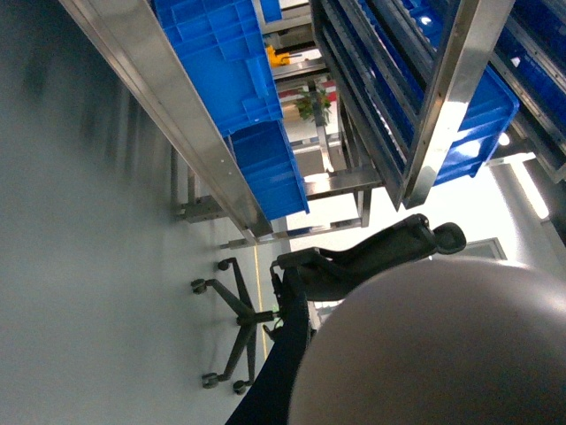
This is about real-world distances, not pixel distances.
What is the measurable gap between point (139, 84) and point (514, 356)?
689mm

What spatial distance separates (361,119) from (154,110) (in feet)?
3.06

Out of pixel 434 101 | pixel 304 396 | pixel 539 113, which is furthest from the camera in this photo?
pixel 539 113

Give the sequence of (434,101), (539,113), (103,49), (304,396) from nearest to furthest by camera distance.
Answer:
(304,396), (103,49), (434,101), (539,113)

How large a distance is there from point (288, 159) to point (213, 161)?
9.58 inches

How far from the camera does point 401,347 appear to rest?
0.306 ft

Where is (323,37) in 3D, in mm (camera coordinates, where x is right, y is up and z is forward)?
(151, 863, 1666)

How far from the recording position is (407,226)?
1.60 metres

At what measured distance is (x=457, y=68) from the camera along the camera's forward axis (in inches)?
27.38

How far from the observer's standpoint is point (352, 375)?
0.10 metres

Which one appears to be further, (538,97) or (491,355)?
(538,97)

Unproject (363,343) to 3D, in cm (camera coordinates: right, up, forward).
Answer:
(2.1, -3.6, 10.1)

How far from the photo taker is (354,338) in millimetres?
104

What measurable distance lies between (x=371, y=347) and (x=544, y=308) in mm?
45

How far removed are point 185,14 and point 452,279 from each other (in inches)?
26.39

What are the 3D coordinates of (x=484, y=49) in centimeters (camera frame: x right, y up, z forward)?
(36.2, 32.1, 65.8)

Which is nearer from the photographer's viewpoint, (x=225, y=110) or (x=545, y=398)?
(x=545, y=398)

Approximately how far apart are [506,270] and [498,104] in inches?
37.91

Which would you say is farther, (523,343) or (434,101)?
(434,101)

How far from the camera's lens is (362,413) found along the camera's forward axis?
0.290 feet

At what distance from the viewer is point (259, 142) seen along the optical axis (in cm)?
103.3

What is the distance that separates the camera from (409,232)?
5.207 feet

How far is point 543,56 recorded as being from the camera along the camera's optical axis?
1.19 meters
